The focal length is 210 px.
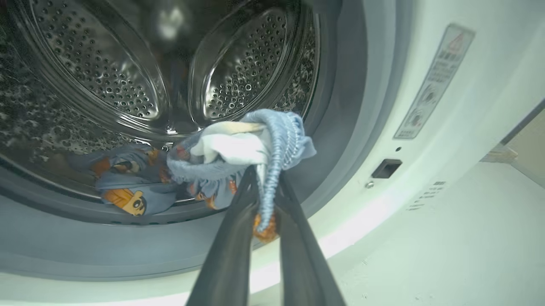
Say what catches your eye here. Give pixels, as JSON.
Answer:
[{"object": "clothes", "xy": [222, 162]}, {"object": "drum", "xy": [127, 84]}]

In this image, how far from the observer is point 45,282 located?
0.577 feet

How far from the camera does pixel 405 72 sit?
10.9 centimetres

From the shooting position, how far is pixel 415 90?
4.69 inches

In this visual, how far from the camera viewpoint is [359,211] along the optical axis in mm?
201

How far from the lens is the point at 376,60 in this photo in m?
0.100

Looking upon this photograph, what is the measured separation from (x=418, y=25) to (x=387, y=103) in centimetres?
4.1

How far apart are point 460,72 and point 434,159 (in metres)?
0.072

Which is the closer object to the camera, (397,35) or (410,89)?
(397,35)

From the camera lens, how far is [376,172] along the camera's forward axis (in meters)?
0.165

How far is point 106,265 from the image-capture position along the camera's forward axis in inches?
8.31

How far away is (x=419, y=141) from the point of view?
15.2 centimetres

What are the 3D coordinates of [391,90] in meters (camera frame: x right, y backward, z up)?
(0.066, -0.115, 0.032)

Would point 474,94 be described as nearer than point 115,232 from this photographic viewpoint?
Yes

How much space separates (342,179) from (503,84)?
11.1 cm

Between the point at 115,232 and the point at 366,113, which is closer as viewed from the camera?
the point at 366,113

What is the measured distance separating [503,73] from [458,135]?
0.153 ft

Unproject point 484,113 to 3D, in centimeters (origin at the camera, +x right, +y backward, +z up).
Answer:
(13.5, -12.8, 2.1)
